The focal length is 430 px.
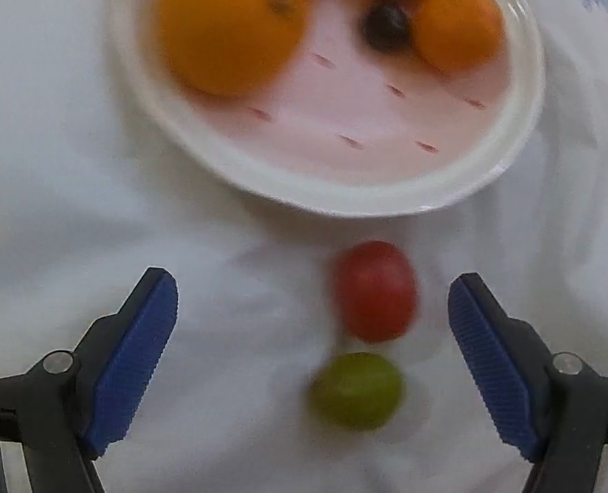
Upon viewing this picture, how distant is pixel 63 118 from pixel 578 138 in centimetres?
24.0

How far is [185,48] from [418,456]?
0.182m

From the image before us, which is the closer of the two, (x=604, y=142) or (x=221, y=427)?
(x=221, y=427)

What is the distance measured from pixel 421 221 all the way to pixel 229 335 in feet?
0.298

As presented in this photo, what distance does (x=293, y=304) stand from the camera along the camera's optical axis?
16.1cm

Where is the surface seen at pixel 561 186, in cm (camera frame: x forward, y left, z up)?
(18.1, -12.7, 2.4)

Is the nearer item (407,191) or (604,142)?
(407,191)

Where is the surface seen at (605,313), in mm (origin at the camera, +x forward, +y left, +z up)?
(168, -145, -40)

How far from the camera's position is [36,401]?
2.58 inches

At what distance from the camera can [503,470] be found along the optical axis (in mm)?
158

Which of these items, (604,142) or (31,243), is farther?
(604,142)

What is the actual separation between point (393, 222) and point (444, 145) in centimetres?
4.0

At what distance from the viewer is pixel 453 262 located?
0.579 feet

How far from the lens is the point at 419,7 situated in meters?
0.166

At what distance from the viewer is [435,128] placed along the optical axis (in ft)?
0.586

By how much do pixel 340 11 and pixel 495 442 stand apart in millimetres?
215

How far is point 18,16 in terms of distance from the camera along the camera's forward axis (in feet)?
0.439

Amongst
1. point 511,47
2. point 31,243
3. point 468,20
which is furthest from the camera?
point 511,47

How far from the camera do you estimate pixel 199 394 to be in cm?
14.7

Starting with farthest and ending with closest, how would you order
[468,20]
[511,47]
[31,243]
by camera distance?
[511,47], [468,20], [31,243]

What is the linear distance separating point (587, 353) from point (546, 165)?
96mm

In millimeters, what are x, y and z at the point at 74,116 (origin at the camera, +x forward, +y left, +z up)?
(143, 90, 47)

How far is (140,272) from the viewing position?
0.147 metres
